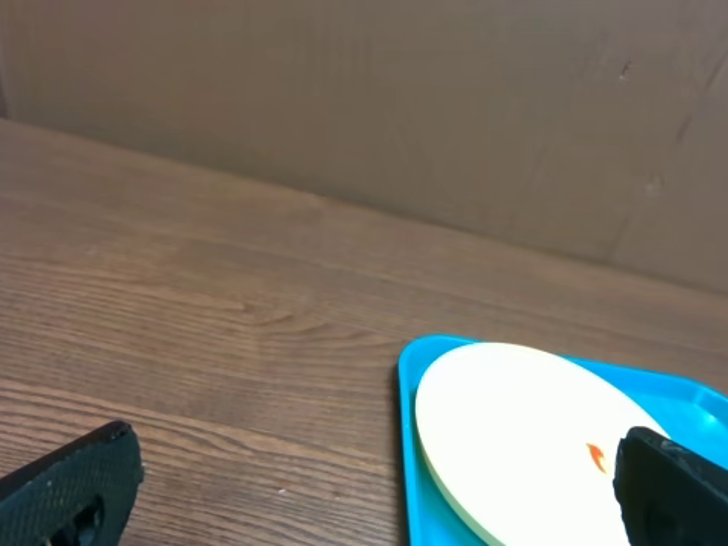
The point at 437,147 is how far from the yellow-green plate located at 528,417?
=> 13.4 inches
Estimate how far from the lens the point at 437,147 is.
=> 22.7 inches
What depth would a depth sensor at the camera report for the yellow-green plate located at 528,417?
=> 13.6 inches
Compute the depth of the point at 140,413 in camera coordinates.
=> 11.2 inches
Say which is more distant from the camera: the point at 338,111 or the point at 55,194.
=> the point at 338,111
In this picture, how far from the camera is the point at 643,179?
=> 22.6 inches
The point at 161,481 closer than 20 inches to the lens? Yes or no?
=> yes
